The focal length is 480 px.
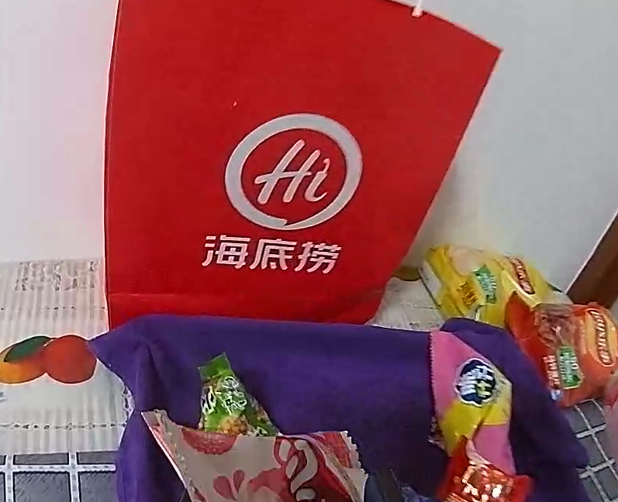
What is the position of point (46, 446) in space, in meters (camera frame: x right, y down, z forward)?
(-0.170, 0.117, 0.253)

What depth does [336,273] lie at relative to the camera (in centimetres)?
35.7

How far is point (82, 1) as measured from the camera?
286 mm

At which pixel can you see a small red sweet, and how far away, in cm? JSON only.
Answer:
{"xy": [482, 489], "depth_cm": 28.3}

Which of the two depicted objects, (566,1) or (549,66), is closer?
(566,1)

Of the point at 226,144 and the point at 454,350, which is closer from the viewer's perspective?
the point at 226,144

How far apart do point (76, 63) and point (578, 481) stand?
0.508 m

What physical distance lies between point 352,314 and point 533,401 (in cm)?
18.0

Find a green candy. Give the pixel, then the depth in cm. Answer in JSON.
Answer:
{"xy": [226, 401], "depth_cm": 26.3}

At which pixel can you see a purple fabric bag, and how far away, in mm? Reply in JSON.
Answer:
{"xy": [340, 382], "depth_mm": 360}

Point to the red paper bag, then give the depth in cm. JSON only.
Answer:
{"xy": [277, 149], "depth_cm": 27.8}

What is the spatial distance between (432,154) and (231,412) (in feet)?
0.693

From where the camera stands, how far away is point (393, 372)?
0.380 metres

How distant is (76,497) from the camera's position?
0.230 m

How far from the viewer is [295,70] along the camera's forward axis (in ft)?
0.820

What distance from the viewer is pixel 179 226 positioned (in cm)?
29.8

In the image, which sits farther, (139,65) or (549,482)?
(549,482)

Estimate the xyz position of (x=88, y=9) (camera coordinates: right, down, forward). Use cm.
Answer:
(-15.4, -18.7, 29.2)

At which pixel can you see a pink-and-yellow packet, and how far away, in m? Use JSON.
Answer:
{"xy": [470, 401], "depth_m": 0.319}

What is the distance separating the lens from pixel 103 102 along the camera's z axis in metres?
0.340

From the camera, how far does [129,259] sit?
302 mm

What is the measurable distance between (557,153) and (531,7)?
7.76 inches
